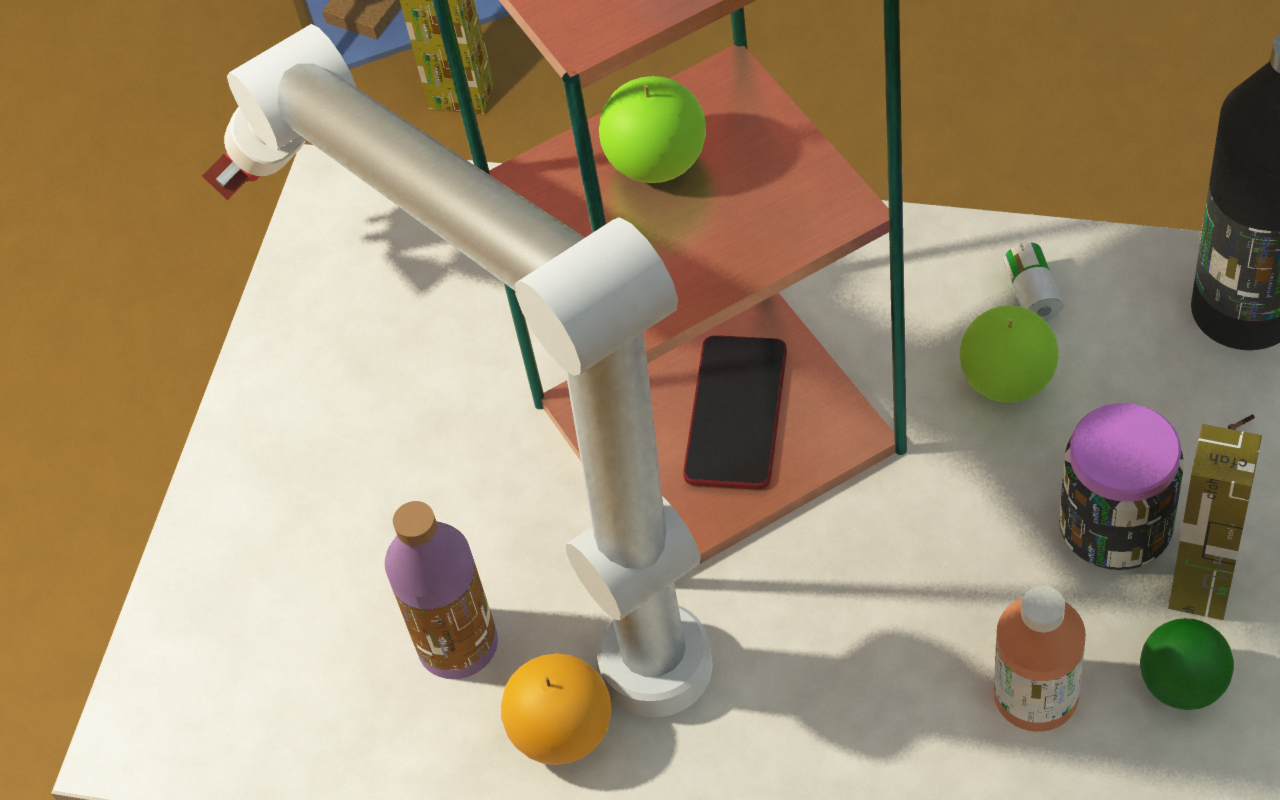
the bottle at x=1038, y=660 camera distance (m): 1.60
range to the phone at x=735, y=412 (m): 1.85
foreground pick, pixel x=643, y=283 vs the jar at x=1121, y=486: pixel x=643, y=283
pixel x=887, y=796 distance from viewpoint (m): 1.67
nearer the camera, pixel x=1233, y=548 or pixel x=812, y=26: pixel x=1233, y=548
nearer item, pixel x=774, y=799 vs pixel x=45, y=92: pixel x=774, y=799
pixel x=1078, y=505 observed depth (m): 1.70
